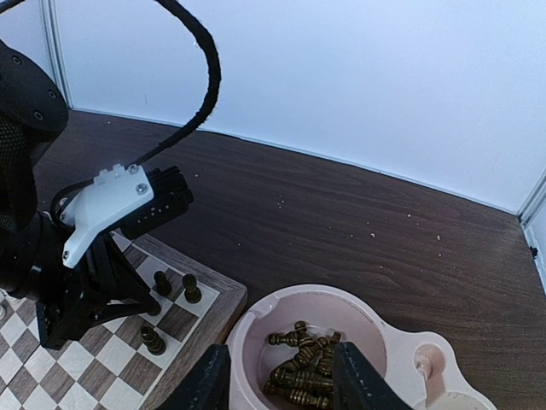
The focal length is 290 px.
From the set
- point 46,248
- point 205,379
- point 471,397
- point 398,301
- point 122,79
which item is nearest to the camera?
point 205,379

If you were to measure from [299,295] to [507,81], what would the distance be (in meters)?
0.479

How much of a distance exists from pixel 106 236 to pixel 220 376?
0.534 ft

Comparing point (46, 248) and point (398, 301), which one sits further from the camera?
point (398, 301)

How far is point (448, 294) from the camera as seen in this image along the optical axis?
1.038 feet

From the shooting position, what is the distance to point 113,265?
17.7cm

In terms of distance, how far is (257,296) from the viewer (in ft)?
0.985

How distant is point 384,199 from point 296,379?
1.056 ft

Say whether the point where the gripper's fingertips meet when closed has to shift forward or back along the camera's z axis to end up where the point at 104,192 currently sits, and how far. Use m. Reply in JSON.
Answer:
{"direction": "forward", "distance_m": 0.067}

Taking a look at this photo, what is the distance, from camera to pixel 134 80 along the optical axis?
556 mm

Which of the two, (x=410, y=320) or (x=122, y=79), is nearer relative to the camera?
(x=410, y=320)

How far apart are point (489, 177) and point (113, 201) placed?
605mm

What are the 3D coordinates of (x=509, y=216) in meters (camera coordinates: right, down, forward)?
(0.473, 0.029, 0.456)

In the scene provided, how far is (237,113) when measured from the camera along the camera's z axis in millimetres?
543

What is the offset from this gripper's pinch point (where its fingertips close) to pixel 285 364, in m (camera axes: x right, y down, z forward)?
(0.006, 0.091, 0.141)

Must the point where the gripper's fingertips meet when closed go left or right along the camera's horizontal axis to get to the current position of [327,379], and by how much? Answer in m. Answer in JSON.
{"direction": "right", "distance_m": 0.041}

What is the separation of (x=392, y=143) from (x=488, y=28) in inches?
10.81

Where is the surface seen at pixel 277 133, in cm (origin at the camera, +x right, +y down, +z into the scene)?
(0.1, -13.2, 54.8)

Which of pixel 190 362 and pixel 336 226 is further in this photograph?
pixel 336 226

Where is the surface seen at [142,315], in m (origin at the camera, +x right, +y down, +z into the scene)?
(-0.129, 0.108, 0.241)

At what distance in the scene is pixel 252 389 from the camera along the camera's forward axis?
0.618 feet

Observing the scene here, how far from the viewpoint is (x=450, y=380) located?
188 millimetres

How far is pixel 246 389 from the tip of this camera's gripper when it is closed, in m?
0.126

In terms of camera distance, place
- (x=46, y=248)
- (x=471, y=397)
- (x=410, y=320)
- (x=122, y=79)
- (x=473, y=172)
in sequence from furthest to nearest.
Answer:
1. (x=122, y=79)
2. (x=473, y=172)
3. (x=410, y=320)
4. (x=471, y=397)
5. (x=46, y=248)

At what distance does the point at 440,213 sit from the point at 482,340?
0.229 m

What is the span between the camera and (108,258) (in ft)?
0.577

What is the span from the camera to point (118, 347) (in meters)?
0.213
